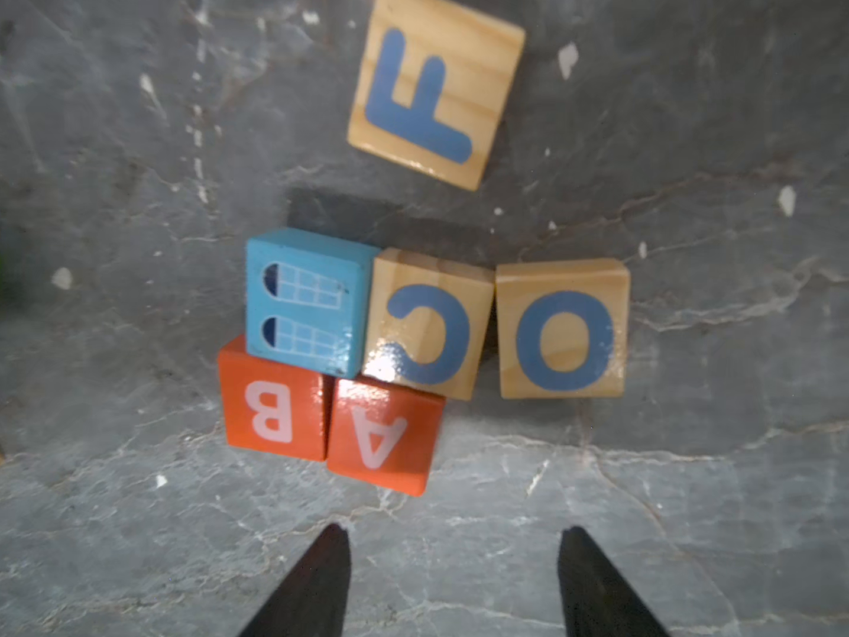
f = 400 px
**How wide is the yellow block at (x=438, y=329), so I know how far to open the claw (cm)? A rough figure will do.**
3

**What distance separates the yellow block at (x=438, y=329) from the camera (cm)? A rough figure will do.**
10

